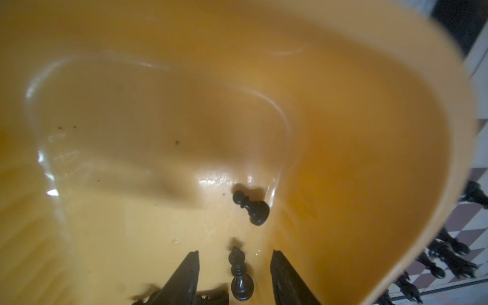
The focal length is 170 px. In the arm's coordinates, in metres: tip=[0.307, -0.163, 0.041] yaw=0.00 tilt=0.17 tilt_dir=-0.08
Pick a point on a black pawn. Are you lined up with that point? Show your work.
Black pawn: at (258, 209)
Where the gripper would land: (226, 217)
Gap right in the image: about 0.021 m
Gap up in the image: about 0.011 m
Image right, in the arm's axes = (cos(yaw), sin(yaw)) = (cos(0.00), sin(0.00)) = (1.000, 0.000)
Image up, in the arm's axes = (-sin(yaw), cos(yaw)) = (0.000, 1.000)
Move = gap right * image right + gap up * image up = 0.021 * (1.000, 0.000) + 0.011 * (0.000, 1.000) = (0.021, 0.011) m
Goal = tip + move = (0.307, -0.163) + (0.021, 0.011) = (0.328, -0.152) m
Distance to move = sqrt(0.021^2 + 0.011^2) = 0.024 m
Lined up (within 0.02 m)? 0.024 >= 0.02, so no
